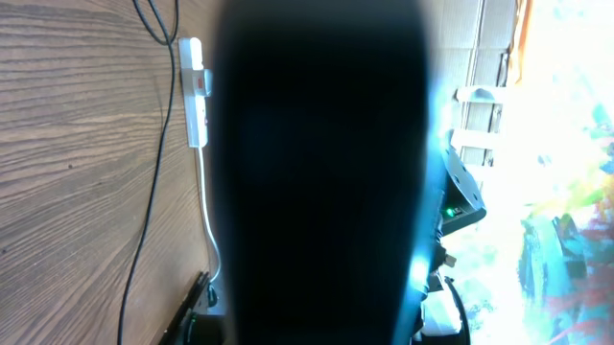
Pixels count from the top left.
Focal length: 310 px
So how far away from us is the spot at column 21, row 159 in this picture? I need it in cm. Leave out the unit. 25.6
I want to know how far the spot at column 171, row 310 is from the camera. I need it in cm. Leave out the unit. 54.3
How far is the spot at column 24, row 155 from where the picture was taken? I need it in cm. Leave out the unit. 25.9
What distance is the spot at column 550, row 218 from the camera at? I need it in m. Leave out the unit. 1.118
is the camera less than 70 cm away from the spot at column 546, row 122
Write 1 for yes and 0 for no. 0
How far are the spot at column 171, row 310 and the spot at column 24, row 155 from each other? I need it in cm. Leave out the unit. 38.2
